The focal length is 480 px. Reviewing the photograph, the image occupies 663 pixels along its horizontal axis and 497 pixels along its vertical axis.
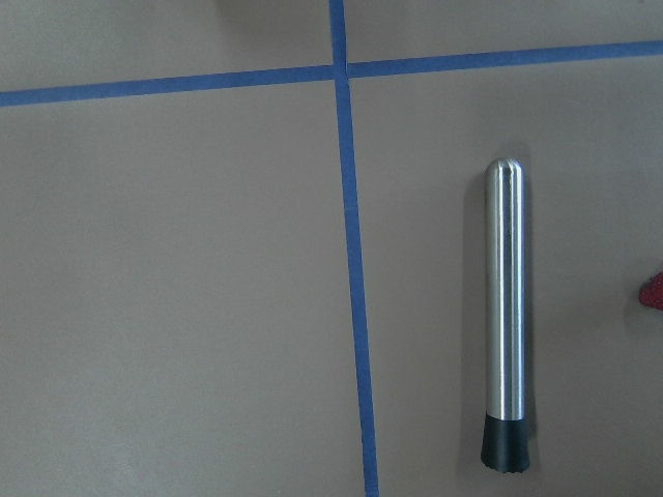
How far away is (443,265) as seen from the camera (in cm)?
33.6

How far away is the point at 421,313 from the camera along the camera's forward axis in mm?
338

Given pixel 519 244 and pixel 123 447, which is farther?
pixel 123 447

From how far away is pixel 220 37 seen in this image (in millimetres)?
323

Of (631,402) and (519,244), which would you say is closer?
(519,244)

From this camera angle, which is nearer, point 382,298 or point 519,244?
point 519,244

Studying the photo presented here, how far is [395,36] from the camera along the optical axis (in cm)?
32.3

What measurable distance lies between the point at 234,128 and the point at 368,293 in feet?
0.478

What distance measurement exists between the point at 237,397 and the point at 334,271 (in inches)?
4.46

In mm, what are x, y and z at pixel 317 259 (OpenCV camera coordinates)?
(-10, 6, 336)

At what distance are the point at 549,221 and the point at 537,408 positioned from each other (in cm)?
13.4

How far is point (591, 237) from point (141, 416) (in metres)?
0.341

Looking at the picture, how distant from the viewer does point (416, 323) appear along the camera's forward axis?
13.34 inches

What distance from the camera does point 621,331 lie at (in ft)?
1.113

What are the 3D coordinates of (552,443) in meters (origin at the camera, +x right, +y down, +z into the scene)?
(0.159, 0.139, 0.346)

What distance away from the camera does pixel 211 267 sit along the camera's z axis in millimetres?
336

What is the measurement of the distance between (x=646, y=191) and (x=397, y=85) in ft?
0.613

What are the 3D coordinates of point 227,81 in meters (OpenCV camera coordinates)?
(-0.071, -0.115, 0.326)

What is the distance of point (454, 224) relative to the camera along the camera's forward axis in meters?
0.333

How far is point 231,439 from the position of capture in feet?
1.137

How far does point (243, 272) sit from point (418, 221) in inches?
4.97
